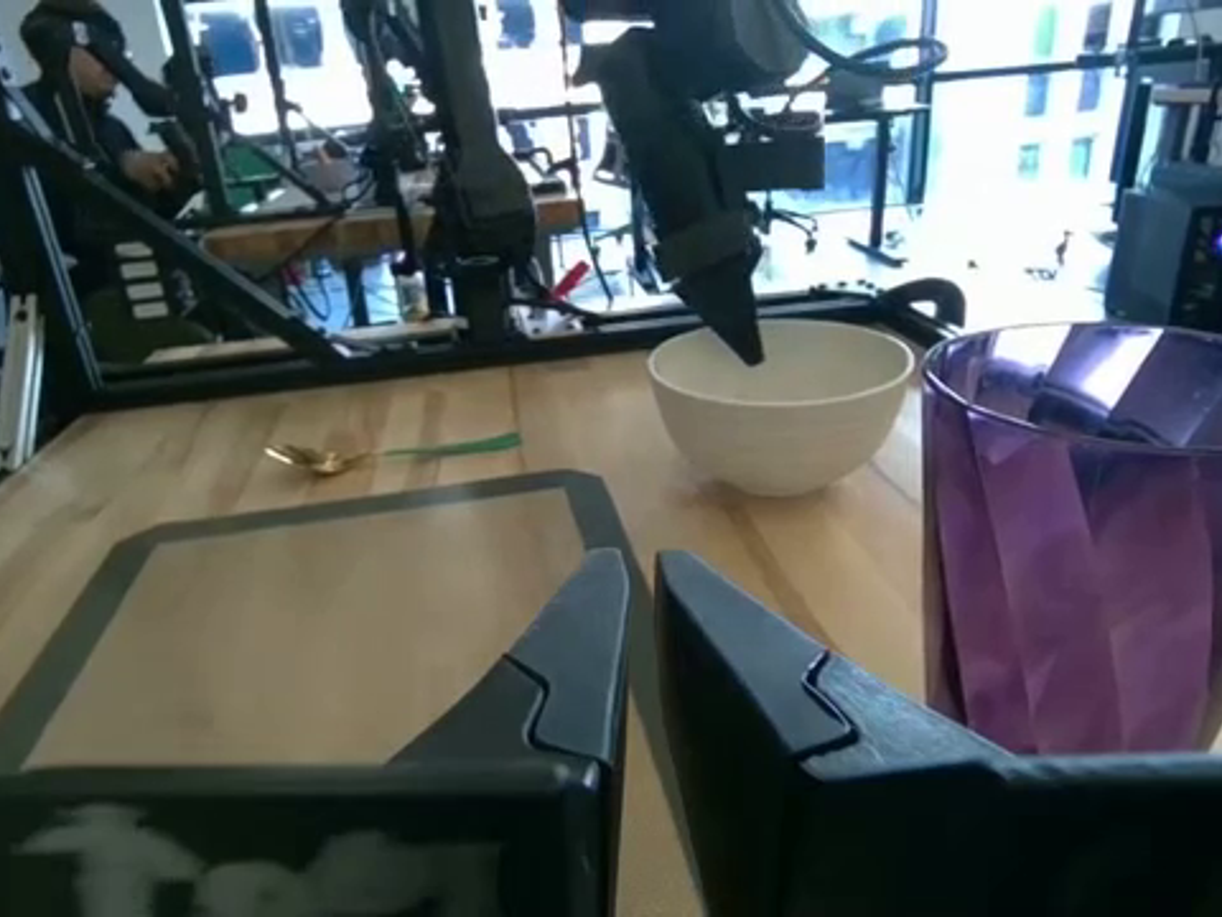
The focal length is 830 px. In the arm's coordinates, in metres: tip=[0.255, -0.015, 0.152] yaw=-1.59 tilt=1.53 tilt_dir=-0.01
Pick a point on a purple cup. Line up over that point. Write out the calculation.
Purple cup: pixel (1136, 447)
Where the gripper would land: below the picture
Offset right in the picture ~ 0.099 m
Offset up in the picture ~ 0.056 m
Picture right, in the arm's axes = (cos(yaw), sin(yaw)) = (cos(-1.59), sin(-1.59)) = (-0.019, -1.000)
Picture up, in the arm's axes = (-sin(yaw), cos(yaw)) = (1.000, -0.019)
Move = offset right * picture right + offset up * picture up = 0.099 * (-0.019, -1.000) + 0.056 * (1.000, -0.019) = (0.054, -0.100) m
New position = tip + move = (0.255, -0.015) + (0.054, -0.100) = (0.309, -0.115) m
Length of the move = sqrt(0.054**2 + (-0.100)**2) = 0.114 m
Already lined up (within 0.02 m)? 0.114 >= 0.02, so no
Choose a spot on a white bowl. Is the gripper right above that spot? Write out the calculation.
White bowl: pixel (775, 424)
Where the gripper would land: below the picture
Offset right in the picture ~ 0.082 m
Offset up in the picture ~ 0.318 m
Picture right, in the arm's axes = (cos(yaw), sin(yaw)) = (cos(-1.59), sin(-1.59)) = (-0.019, -1.000)
Picture up, in the arm's axes = (-sin(yaw), cos(yaw)) = (1.000, -0.019)
Move = offset right * picture right + offset up * picture up = 0.082 * (-0.019, -1.000) + 0.318 * (1.000, -0.019) = (0.316, -0.088) m
New position = tip + move = (0.255, -0.015) + (0.316, -0.088) = (0.571, -0.103) m
Length of the move = sqrt(0.316**2 + (-0.088)**2) = 0.328 m
Lined up (within 0.02 m)? 0.328 >= 0.02, so no
